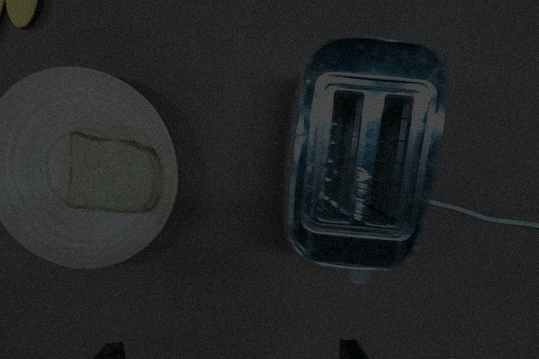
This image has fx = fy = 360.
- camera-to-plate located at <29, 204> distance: 578 millimetres
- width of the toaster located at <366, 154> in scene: 158 millimetres
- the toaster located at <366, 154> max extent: 244 millimetres
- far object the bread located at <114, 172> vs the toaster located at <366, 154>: The bread
